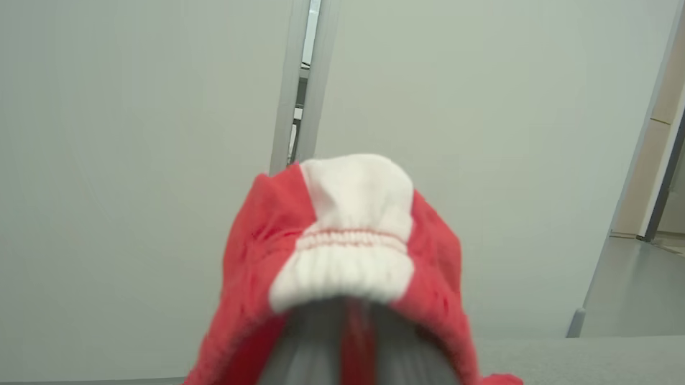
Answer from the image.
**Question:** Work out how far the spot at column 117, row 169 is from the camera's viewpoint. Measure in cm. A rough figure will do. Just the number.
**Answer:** 63

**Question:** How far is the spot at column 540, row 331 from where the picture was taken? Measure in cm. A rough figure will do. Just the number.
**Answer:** 107

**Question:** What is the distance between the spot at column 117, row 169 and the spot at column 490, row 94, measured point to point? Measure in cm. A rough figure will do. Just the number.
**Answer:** 80

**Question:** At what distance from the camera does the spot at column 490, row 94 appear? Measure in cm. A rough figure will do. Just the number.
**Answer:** 82

